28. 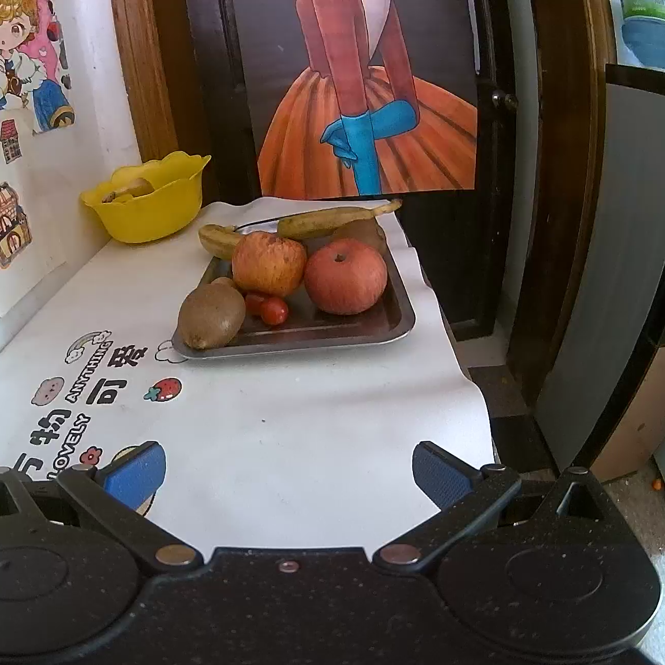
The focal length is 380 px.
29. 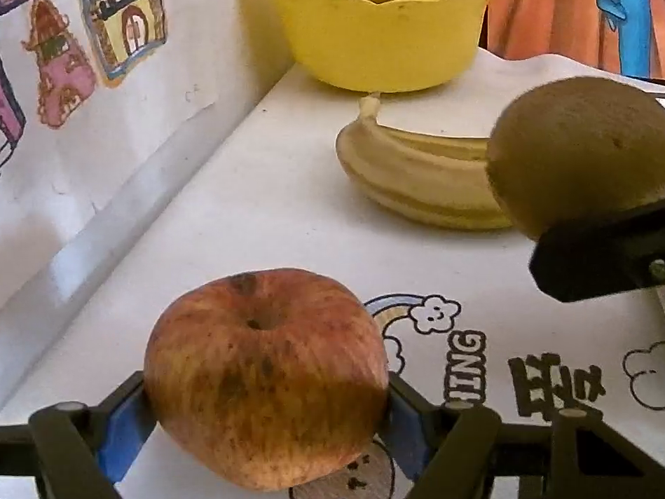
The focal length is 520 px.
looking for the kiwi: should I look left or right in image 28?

left

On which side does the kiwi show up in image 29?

right

